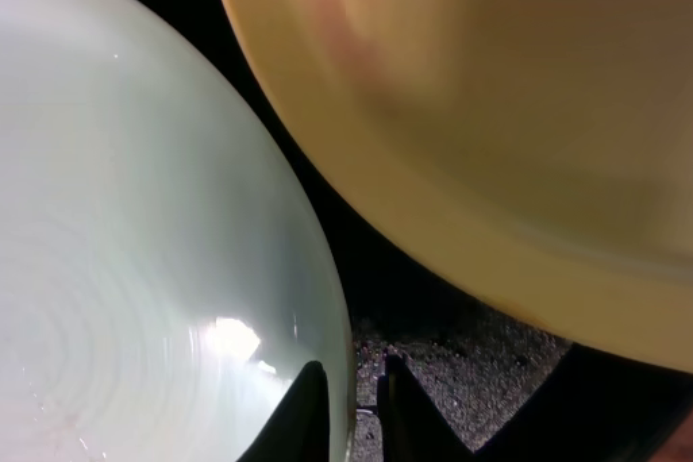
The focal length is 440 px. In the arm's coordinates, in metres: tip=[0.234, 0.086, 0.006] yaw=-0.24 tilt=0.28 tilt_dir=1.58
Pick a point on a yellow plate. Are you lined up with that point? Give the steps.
Yellow plate: pixel (523, 141)
Where the gripper would land: (343, 374)
Error right in the image: about 0.036 m
Error up in the image: about 0.053 m
Image right, in the arm's axes = (cos(yaw), sin(yaw)) = (cos(-0.24), sin(-0.24)) = (0.971, -0.238)
Image up, in the arm's axes = (-sin(yaw), cos(yaw)) = (0.238, 0.971)
Move = error right * image right + error up * image up = 0.036 * (0.971, -0.238) + 0.053 * (0.238, 0.971) = (0.048, 0.043) m
New position = tip + move = (0.234, 0.086) + (0.048, 0.043) = (0.282, 0.129) m
Distance to move = sqrt(0.048^2 + 0.043^2) = 0.064 m
Lined up (within 0.02 m)? 0.064 >= 0.02, so no
